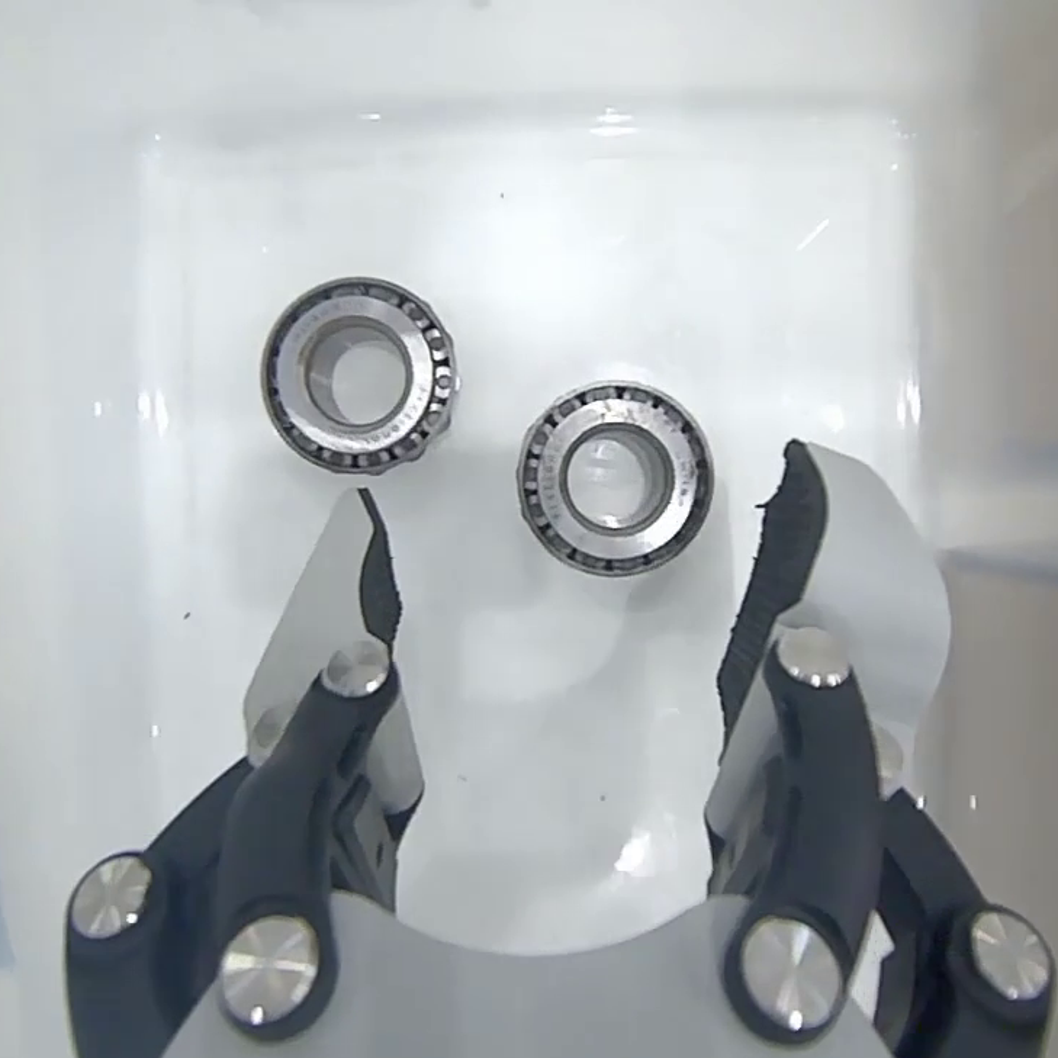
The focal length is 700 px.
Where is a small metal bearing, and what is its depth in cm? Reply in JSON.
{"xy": [369, 428], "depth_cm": 13.4}
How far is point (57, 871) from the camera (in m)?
0.151
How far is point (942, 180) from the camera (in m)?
0.142
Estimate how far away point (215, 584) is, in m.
0.150
